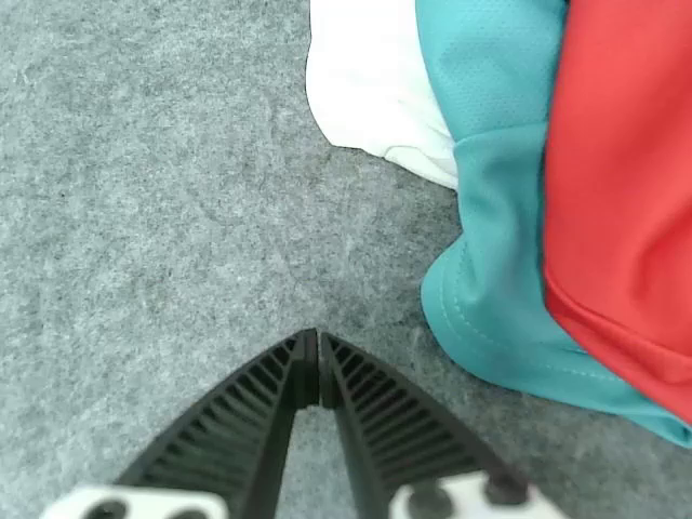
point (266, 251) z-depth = 16.3cm
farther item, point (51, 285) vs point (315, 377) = point (51, 285)
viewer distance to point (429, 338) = 15.1cm
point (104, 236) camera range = 16.8cm
